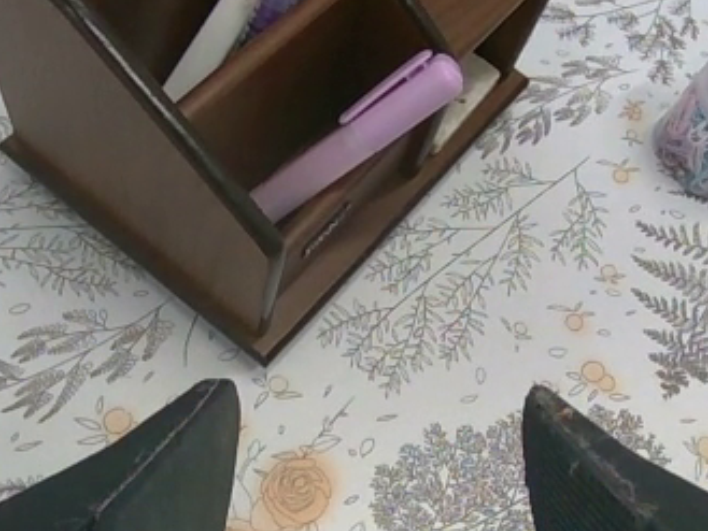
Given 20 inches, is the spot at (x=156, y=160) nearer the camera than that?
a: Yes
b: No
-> a
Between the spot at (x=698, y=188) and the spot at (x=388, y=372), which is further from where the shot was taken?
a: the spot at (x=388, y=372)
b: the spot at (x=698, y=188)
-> b
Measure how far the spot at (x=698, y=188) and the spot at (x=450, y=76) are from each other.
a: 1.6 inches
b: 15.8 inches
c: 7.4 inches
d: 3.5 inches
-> c
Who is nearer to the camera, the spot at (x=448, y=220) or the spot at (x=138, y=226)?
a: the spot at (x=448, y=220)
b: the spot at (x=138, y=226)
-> b
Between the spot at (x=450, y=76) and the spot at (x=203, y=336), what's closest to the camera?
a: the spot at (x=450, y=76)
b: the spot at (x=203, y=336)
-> a
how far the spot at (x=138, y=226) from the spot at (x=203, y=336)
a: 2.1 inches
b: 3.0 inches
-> a
